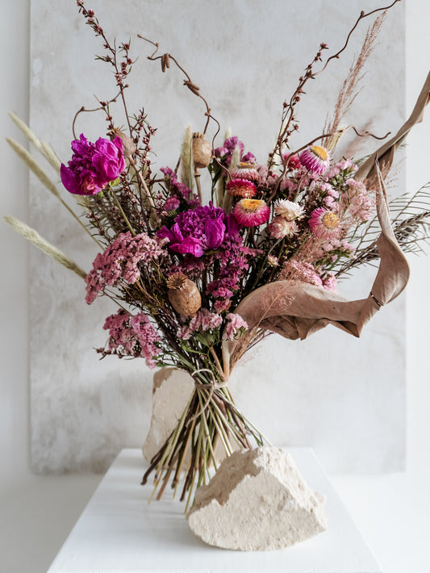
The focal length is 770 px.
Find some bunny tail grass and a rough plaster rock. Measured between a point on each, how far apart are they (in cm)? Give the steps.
Bunny tail grass: pixel (43, 244), depth ≈ 85.1 cm
Rough plaster rock: pixel (257, 503), depth ≈ 76.8 cm
Difference in the image plane ≈ 35.0 cm
Depth difference = 85.1 − 76.8 = 8.3 cm
Distance = √(difference in the image plane² + depth difference²) = √(35.0² + 8.3²) = 36.0 cm
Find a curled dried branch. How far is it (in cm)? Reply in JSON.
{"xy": [186, 81], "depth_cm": 83.5}
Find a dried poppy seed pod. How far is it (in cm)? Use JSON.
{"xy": [183, 294], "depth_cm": 78.4}
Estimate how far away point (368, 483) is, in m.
1.059
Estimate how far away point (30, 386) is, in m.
1.063
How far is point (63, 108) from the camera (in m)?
1.049
